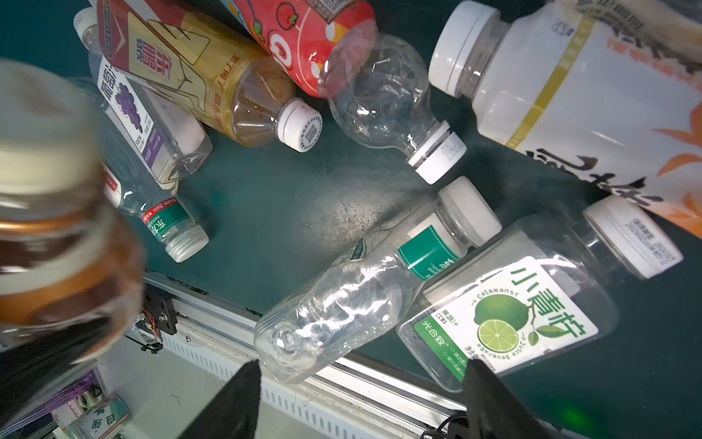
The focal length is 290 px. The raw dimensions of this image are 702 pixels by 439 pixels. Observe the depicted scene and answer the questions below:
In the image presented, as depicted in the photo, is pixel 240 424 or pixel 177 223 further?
pixel 177 223

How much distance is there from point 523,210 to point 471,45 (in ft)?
0.349

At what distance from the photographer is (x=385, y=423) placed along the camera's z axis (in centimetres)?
30.6

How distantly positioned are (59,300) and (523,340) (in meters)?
0.241

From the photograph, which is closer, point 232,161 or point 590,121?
point 590,121

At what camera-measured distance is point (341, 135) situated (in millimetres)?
231

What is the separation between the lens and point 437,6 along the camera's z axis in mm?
178

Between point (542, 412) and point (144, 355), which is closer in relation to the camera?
point (542, 412)

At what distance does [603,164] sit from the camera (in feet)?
0.409

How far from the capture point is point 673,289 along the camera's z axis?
16.8 cm

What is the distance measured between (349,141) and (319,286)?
107mm

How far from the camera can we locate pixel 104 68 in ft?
0.882

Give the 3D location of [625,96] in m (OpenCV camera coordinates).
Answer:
(0.108, -0.045, 0.112)

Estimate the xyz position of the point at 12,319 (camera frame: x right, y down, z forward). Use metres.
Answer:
(-0.135, 0.037, 0.117)

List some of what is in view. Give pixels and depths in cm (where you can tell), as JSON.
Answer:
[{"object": "clear bottle", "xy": [345, 294]}, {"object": "lime-label bottle", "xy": [511, 313], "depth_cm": 17.5}]

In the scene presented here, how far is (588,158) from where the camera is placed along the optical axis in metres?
0.126

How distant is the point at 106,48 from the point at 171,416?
65.0 centimetres

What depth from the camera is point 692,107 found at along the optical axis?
4.24 inches
